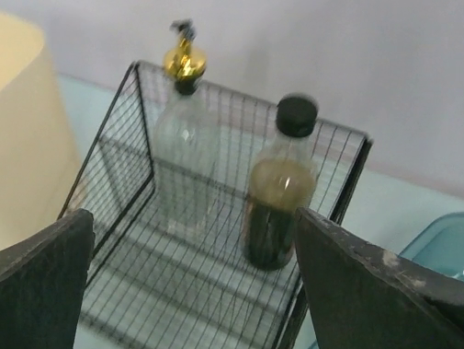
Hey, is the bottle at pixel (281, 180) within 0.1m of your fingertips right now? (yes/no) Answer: no
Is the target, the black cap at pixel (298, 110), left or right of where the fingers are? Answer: right
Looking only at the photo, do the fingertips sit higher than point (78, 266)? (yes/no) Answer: yes
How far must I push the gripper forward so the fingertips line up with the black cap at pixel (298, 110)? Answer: 0.145m
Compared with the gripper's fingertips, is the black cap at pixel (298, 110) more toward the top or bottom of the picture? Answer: top
